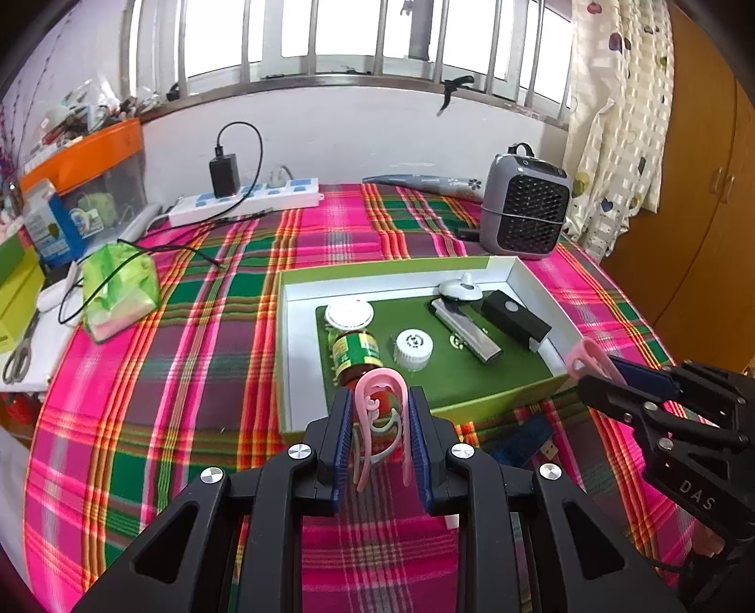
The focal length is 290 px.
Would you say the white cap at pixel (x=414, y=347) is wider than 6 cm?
No.

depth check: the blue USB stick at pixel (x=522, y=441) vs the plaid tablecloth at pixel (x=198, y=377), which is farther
The plaid tablecloth.

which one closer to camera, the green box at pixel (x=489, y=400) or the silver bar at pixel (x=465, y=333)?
The green box.

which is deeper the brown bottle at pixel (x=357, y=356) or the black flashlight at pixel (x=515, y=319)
The black flashlight.

